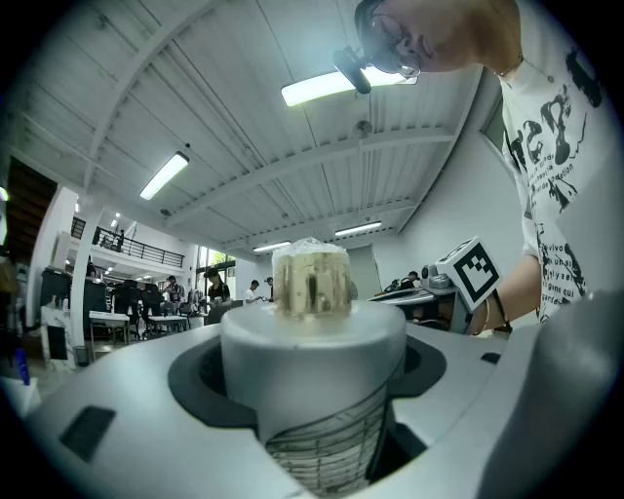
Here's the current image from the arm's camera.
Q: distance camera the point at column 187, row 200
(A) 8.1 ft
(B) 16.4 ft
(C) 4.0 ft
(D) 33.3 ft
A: A
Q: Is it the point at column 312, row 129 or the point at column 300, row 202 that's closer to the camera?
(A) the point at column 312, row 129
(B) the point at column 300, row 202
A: A
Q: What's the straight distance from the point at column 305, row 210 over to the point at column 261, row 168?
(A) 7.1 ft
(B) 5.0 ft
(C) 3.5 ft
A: B
